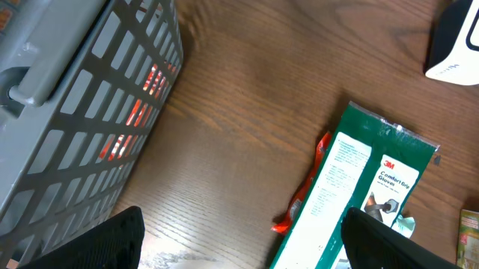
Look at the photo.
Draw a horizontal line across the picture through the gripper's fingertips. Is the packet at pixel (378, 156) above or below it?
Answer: Above
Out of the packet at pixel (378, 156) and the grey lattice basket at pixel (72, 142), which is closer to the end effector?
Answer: The grey lattice basket
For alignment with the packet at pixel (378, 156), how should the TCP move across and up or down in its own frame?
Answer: Right: 7.4 inches, down: 3.9 inches
